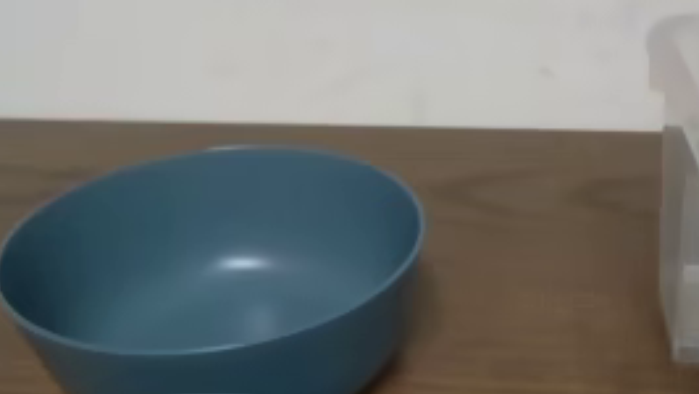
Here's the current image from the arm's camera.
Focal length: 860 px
The surface at 616,190 sits 508mm from the camera.
The z-distance from the camera to the surface at 400,240 is 373mm.
The distance of the surface at 400,240 from the surface at 616,190 is about 196mm.
In this image, the depth of the surface at 495,274 is roughly 436mm.
The surface at 547,166 lies at roughly 545mm from the camera.
In terms of distance to the camera, between the surface at 505,206 and the surface at 484,45 the larger belongs to the surface at 484,45.
From the lens, the surface at 77,161 is about 596mm away.
